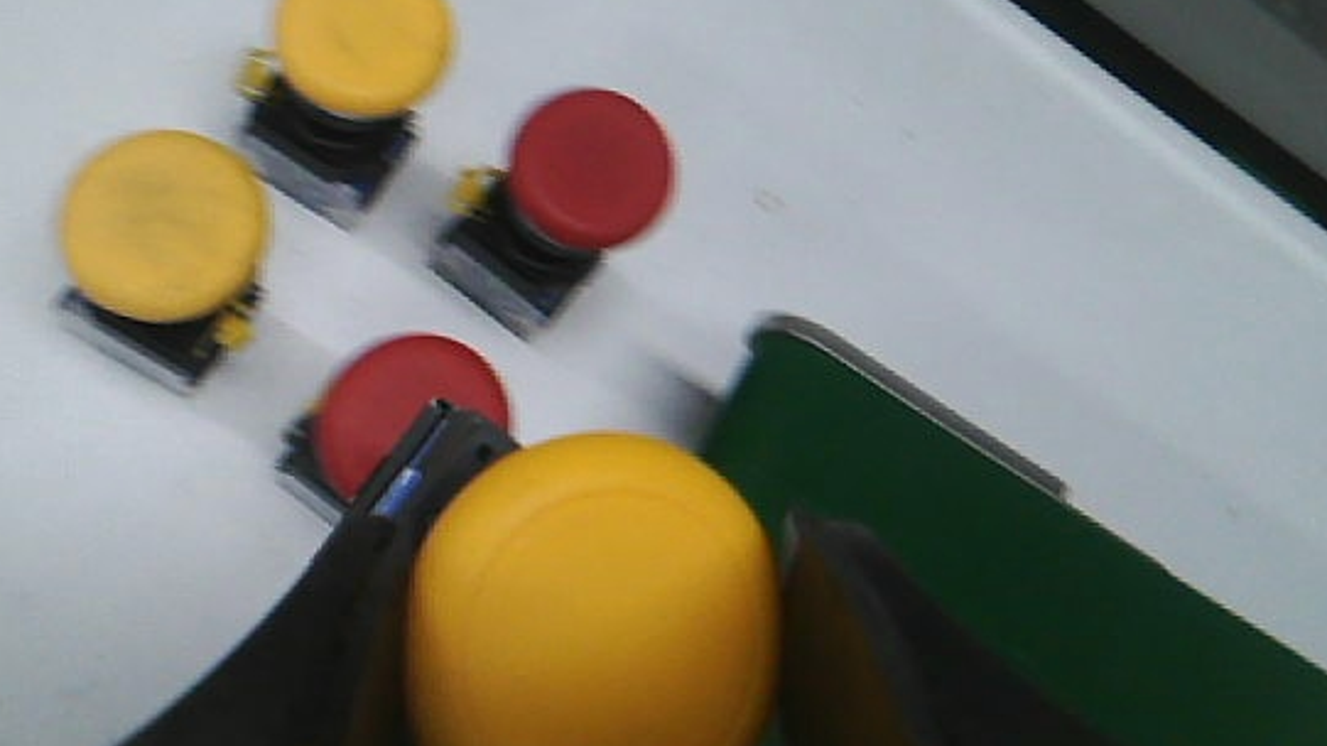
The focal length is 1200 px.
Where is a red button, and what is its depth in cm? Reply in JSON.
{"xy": [592, 182], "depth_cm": 25.5}
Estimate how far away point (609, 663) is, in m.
0.11
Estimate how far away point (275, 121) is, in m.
0.28
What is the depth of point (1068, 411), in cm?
36.7
